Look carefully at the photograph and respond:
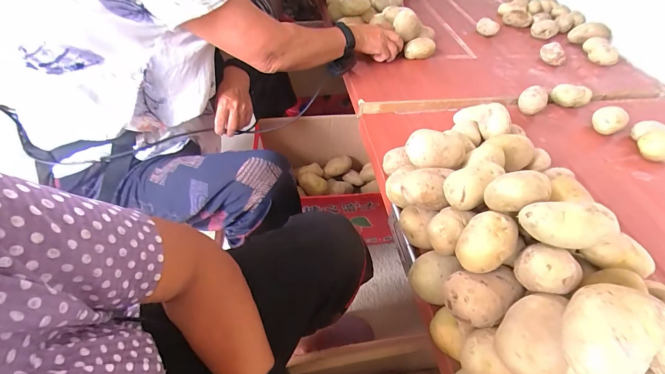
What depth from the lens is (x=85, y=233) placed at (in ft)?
0.709

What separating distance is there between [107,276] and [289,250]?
0.190m

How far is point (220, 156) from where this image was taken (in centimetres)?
49.6

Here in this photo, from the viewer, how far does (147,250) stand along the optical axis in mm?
266

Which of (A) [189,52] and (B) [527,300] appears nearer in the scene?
(B) [527,300]

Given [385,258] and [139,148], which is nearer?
[139,148]

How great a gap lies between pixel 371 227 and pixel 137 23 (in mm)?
630

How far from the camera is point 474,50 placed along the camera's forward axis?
33.13 inches

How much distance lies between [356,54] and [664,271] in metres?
0.615

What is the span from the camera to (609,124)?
603mm

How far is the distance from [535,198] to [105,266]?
37.5 centimetres

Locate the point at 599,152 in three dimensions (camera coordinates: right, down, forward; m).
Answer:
(0.513, -0.066, 0.599)

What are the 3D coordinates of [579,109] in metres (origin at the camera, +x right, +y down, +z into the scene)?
(0.543, -0.170, 0.687)

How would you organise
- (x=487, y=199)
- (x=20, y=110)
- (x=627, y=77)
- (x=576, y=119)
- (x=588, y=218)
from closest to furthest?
(x=588, y=218), (x=487, y=199), (x=20, y=110), (x=576, y=119), (x=627, y=77)

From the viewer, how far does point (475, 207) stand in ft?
1.170

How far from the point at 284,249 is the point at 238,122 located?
0.370m

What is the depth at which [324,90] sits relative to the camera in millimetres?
1139

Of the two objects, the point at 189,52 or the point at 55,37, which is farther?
the point at 189,52

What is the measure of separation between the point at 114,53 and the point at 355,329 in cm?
68.1

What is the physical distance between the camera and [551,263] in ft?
0.910

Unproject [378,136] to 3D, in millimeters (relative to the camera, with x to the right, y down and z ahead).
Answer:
(97, -109, 666)

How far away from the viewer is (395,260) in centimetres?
86.6

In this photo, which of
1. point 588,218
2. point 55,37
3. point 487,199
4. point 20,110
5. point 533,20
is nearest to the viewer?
point 588,218
